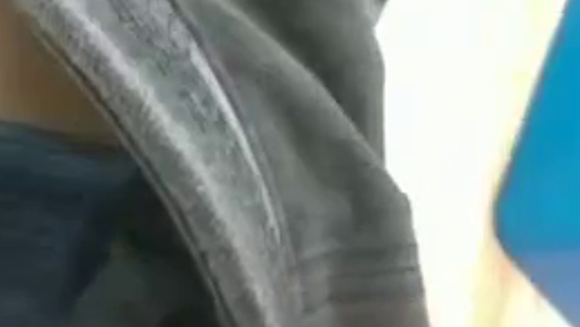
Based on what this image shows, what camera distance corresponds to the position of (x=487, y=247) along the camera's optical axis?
312mm

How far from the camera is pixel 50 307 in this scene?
0.173 meters

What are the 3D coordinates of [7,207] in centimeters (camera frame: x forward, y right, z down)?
(16.8, -6.8, 1.0)

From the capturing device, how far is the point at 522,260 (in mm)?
321

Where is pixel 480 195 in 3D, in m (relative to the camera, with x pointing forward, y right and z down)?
(0.314, 0.078, 0.014)

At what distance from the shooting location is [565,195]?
29.7cm

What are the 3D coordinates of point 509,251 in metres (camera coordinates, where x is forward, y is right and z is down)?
(0.319, 0.092, 0.038)

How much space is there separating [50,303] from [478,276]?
19.1 centimetres

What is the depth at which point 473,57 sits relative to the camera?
1.059 feet

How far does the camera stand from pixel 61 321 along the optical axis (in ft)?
0.569

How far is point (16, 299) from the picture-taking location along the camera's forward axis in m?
0.170

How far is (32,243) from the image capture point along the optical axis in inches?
6.72

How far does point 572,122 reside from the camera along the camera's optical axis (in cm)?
31.9
